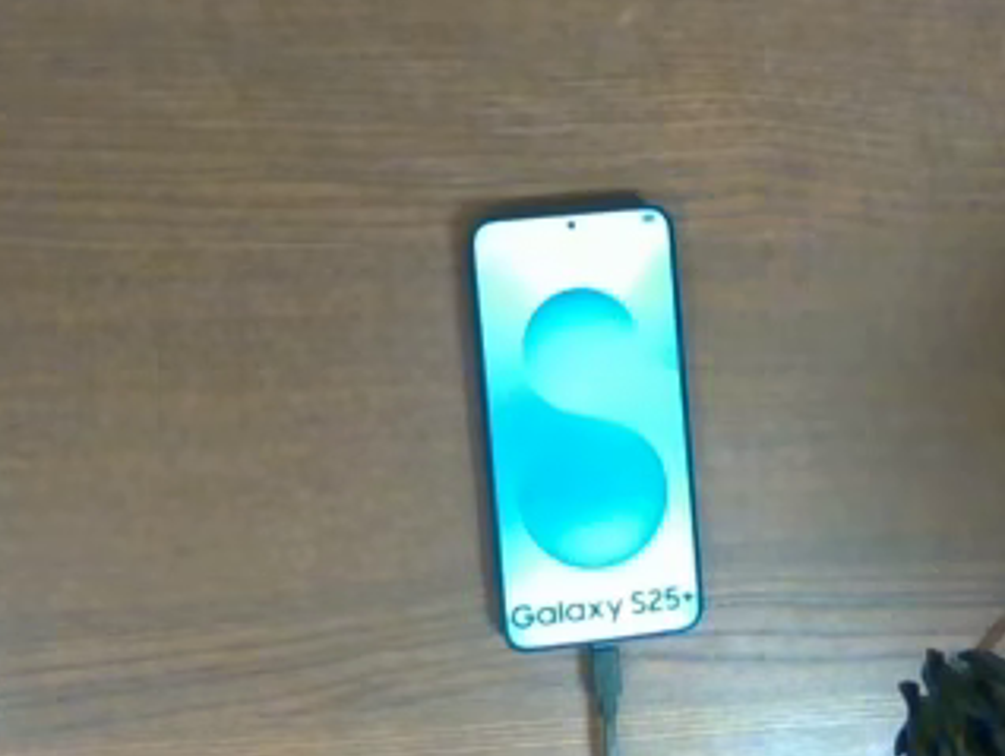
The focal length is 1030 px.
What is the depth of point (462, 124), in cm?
37.9
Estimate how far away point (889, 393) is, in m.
0.401
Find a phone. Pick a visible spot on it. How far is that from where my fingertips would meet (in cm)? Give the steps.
Where the fingertips would meet: pixel (453, 697), depth ≈ 9.5 cm
Phone: pixel (576, 267), depth ≈ 37.3 cm
Forward = object depth - fingertip depth = 37.3 - 9.5 = 27.8 cm
Right of the fingertips ≈ 4.2 cm
Down from the fingertips ≈ -5.8 cm
Straight-line distance = √(forward² + right² + down²) = √(27.8² + 4.2² + (-5.8)²) = 28.7 cm
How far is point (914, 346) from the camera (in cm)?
40.3
